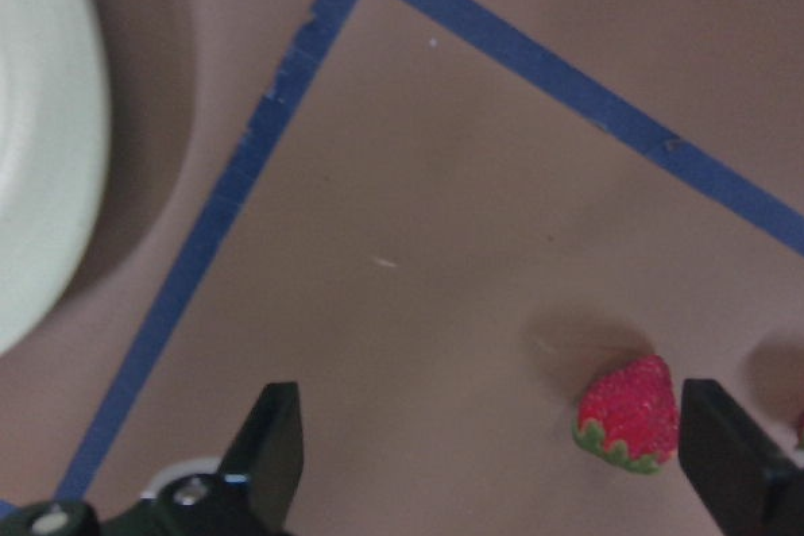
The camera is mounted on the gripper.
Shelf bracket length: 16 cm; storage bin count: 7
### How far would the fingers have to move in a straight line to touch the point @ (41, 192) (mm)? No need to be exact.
134

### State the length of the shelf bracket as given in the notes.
16 cm

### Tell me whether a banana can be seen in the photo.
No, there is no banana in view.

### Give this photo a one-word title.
Strawberry

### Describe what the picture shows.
A red strawberry with a green leafy end sits on a brownish surface marked with blue tape, with dark gripper fingers at the bottom and part of a pale round object at the left.

